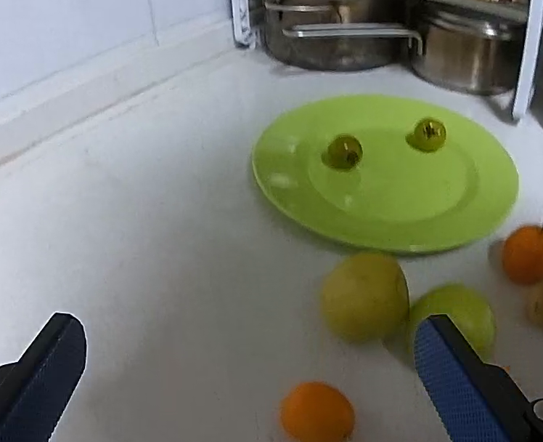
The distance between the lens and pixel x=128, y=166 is 39 centimeters.
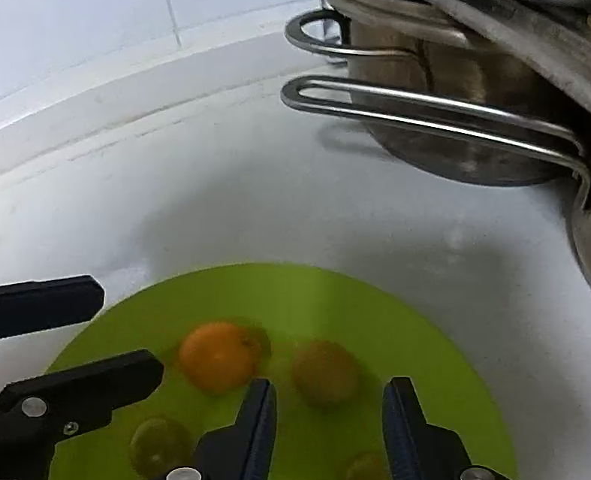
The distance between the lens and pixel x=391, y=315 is 20 centimeters.
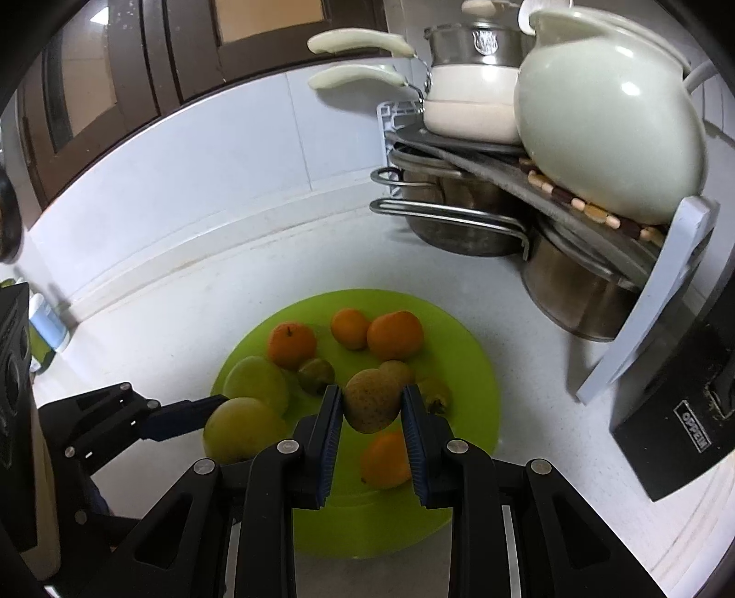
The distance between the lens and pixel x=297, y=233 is 41 centimeters.
